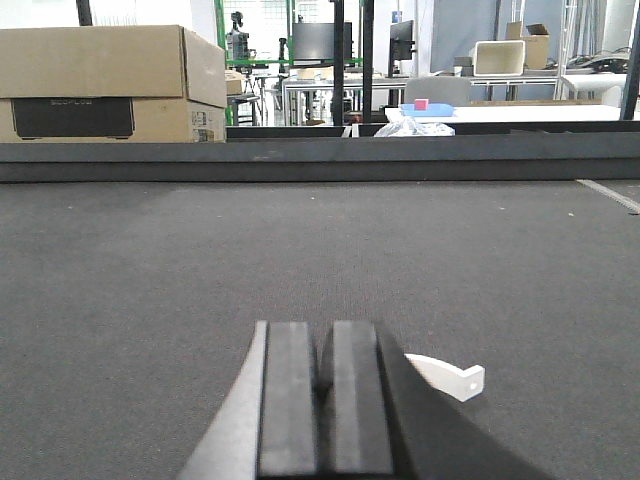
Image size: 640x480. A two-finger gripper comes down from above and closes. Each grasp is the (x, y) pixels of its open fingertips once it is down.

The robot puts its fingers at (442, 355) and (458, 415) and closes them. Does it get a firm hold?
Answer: Yes

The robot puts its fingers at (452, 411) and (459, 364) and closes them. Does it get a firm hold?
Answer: Yes

